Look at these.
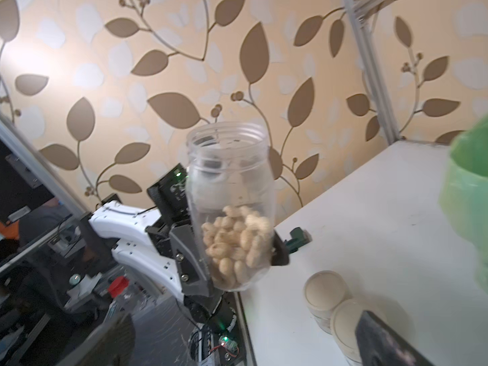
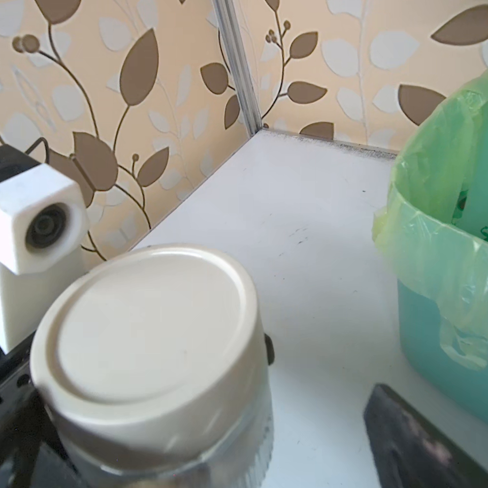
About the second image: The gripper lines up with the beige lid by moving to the left.
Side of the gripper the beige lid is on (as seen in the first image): right
